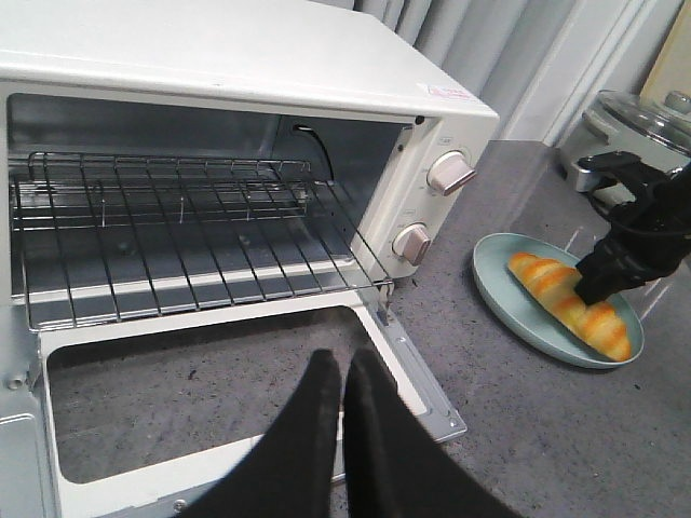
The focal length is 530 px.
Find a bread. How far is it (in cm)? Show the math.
Pixel: (547, 280)
Endpoints: (524, 253), (629, 357)
Size in pixels = √((629 - 524)² + (357 - 253)²) = 148 px
True size ≈ 15.0 cm
Distance = focal length × true size / size in pixels = 530 × 15.0 / 148 = 53.7 cm
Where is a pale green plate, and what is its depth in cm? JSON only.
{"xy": [502, 291], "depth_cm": 56.3}
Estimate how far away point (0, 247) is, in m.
0.293
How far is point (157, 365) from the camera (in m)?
0.370
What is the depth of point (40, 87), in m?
0.249
